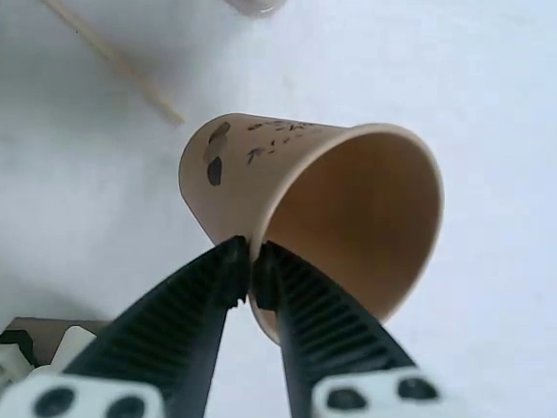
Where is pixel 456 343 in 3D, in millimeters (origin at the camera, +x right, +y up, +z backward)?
(126, -95, -311)

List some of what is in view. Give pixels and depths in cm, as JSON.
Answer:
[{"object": "cup", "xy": [344, 209], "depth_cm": 19.8}]

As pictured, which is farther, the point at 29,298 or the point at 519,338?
the point at 519,338

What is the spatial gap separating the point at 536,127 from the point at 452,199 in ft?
0.26

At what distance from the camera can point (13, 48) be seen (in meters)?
0.21

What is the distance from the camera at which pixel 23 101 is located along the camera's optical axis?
220 mm

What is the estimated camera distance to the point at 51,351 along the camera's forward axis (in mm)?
239

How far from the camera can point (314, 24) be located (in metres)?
0.25

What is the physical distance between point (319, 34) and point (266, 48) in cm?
3.4

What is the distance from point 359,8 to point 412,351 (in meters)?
0.23

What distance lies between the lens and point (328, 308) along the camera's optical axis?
0.10 m

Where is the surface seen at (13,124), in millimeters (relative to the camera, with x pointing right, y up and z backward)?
(-134, 43, -220)

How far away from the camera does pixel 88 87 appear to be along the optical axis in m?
0.23

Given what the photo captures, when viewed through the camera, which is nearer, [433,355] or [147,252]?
[147,252]

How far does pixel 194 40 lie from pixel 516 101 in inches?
8.49

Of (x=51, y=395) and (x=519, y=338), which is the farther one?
(x=519, y=338)

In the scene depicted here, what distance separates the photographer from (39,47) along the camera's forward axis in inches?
8.57

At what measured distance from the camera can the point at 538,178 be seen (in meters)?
0.31
